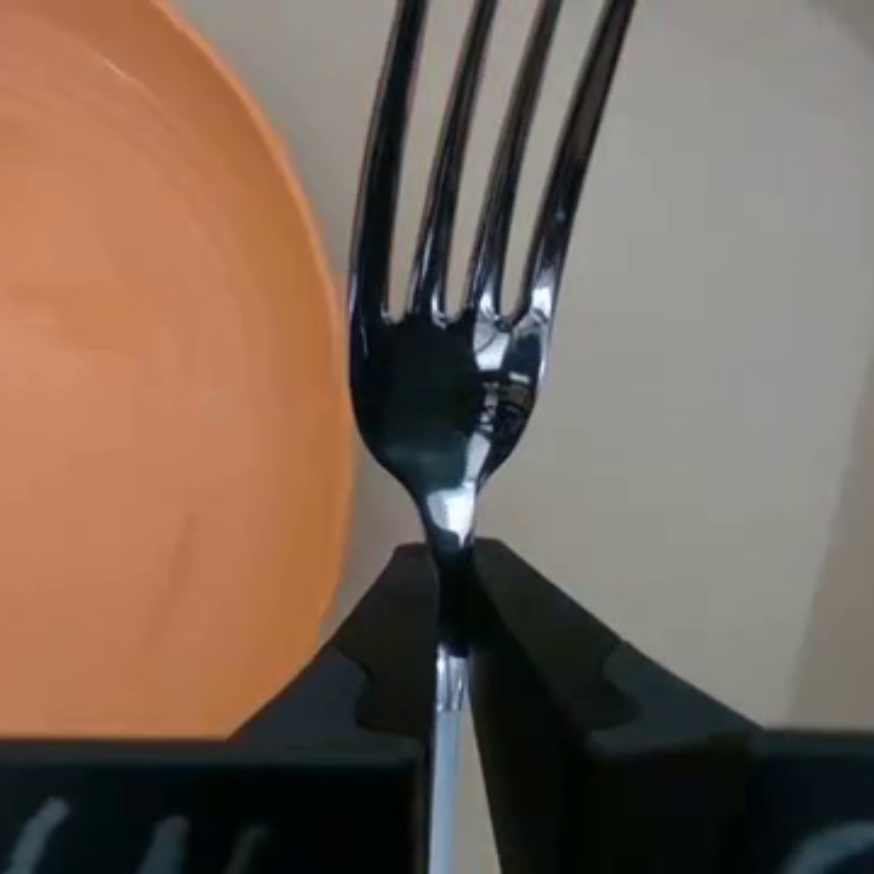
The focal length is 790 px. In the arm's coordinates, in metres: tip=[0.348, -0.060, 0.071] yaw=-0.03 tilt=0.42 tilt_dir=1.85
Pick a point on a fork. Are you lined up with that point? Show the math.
Fork: pixel (445, 367)
Spot straight below the gripper: (447, 535)
Gap right in the image ≈ 0.002 m
Gap up in the image ≈ 0.028 m
Image right, in the arm's axes = (cos(yaw), sin(yaw)) = (cos(-0.03), sin(-0.03)) = (1.000, -0.030)
Image up, in the arm's axes = (-sin(yaw), cos(yaw)) = (0.030, 1.000)
Move = gap right · image right + gap up · image up = 0.002 · (1.000, -0.030) + 0.028 · (0.030, 1.000) = (0.003, 0.028) m
New position = tip + move = (0.348, -0.060) + (0.003, 0.028) = (0.351, -0.032) m
Distance to move = √(0.003² + 0.028²) = 0.028 m
Lined up (within 0.02 m)? 0.028 ≥ 0.02, so no
